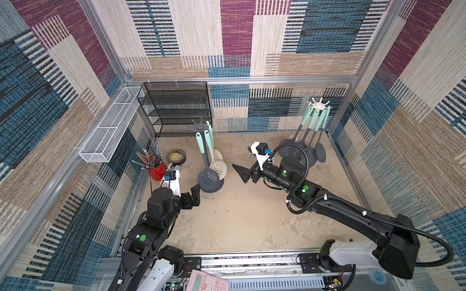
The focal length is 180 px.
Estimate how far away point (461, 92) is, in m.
0.531
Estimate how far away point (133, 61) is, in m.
0.879
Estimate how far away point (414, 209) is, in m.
0.684
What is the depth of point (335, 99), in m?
1.080
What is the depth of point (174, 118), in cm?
115.5
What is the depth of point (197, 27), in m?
0.770
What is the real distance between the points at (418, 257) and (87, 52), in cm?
122.2
